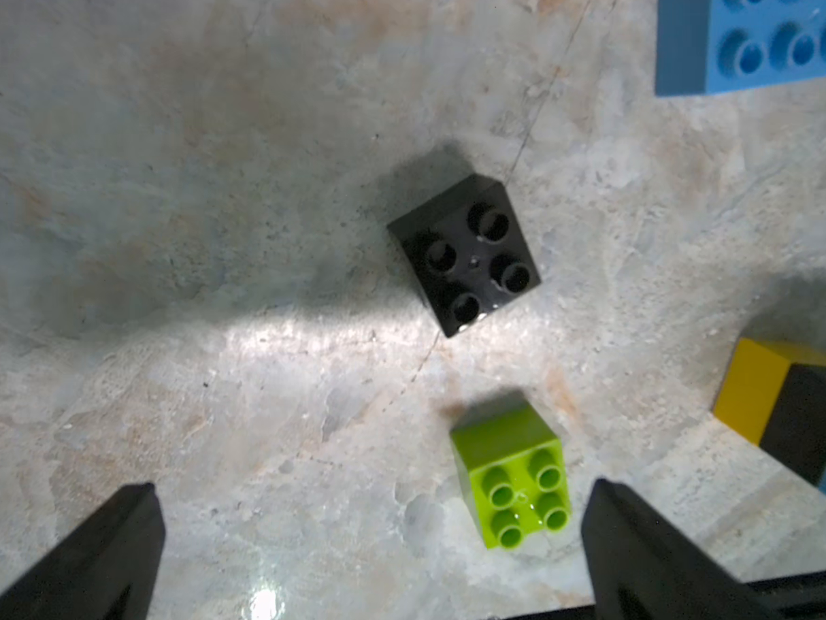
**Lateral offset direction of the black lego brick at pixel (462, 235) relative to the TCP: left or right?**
right

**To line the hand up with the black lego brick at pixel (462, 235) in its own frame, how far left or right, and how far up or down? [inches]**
1.0 inches right / 1.3 inches up

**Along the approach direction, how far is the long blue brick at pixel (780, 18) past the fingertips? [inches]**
2.9 inches

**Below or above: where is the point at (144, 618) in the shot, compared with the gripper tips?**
below

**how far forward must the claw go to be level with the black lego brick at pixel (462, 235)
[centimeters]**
4.9 centimeters

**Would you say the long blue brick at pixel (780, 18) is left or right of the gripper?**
right

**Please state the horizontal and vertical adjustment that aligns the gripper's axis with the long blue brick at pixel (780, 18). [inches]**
4.4 inches right / 3.3 inches up

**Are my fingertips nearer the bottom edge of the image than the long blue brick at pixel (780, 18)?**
yes

